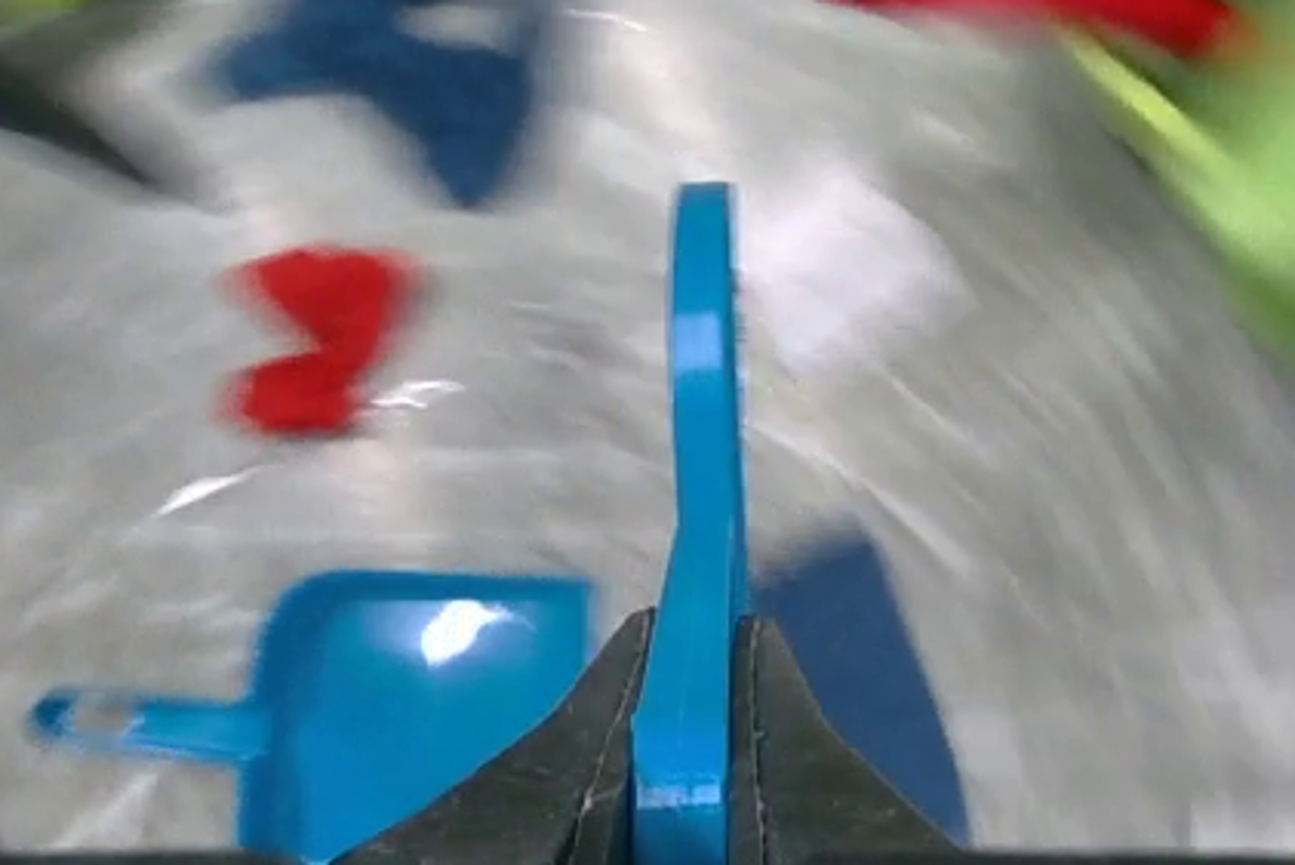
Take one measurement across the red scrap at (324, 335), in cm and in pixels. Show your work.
Real size ≈ 6.8 cm
Opposite edges: (319, 432), (329, 247)
Size in pixels = √((329 - 319)² + (432 - 247)²) = 185 px
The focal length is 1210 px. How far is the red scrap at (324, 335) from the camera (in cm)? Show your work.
Distance = focal length · real size / size in pixels = 1210 · 6.8 / 185 = 44.5 cm
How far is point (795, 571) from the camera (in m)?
0.423
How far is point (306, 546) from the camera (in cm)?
43.3
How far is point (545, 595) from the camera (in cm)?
42.6
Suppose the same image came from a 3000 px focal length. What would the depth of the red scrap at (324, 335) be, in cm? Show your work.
Distance = focal length · real size / size in pixels = 3000 · 6.8 / 185 = 110.3 cm
